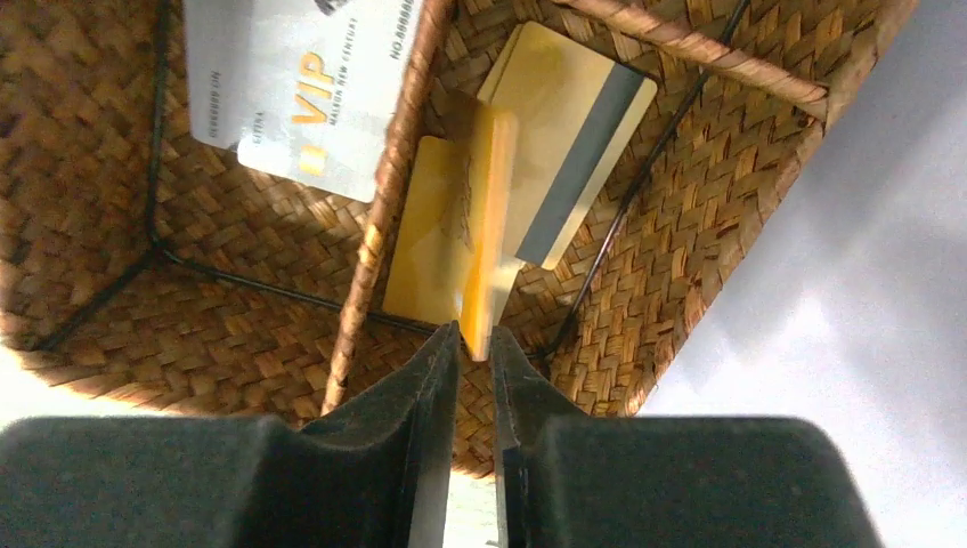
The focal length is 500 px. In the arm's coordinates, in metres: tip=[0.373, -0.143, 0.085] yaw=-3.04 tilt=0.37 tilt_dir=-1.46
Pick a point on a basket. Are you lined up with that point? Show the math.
Basket: pixel (196, 301)
Spot straight below the gripper: (480, 236)
Gap right in the image: about -0.117 m
Gap up in the image: about -0.020 m
Image right, in the arm's axes = (cos(yaw), sin(yaw)) = (cos(-3.04), sin(-3.04)) = (-0.995, -0.101)
Image up, in the arm's axes = (-sin(yaw), cos(yaw)) = (0.101, -0.995)
Move = gap right * image right + gap up * image up = -0.117 * (-0.995, -0.101) + (-0.020) * (0.101, -0.995) = (0.114, 0.032) m
New position = tip + move = (0.373, -0.143) + (0.114, 0.032) = (0.487, -0.111) m
Distance to move = sqrt(0.114^2 + 0.032^2) = 0.118 m
Lined up (within 0.02 m)? 0.118 >= 0.02, so no
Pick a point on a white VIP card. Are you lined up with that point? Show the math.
White VIP card: pixel (212, 97)
Spot straight below the gripper: (480, 236)
Gap right in the image: about -0.099 m
Gap up in the image: about 0.057 m
Image right, in the arm's axes = (cos(yaw), sin(yaw)) = (cos(-3.04), sin(-3.04)) = (-0.995, -0.101)
Image up, in the arm's axes = (-sin(yaw), cos(yaw)) = (0.101, -0.995)
Move = gap right * image right + gap up * image up = -0.099 * (-0.995, -0.101) + 0.057 * (0.101, -0.995) = (0.104, -0.047) m
New position = tip + move = (0.373, -0.143) + (0.104, -0.047) = (0.477, -0.190) m
Distance to move = sqrt(0.104^2 + (-0.047)^2) = 0.114 m
Lined up (within 0.02 m)? 0.114 >= 0.02, so no
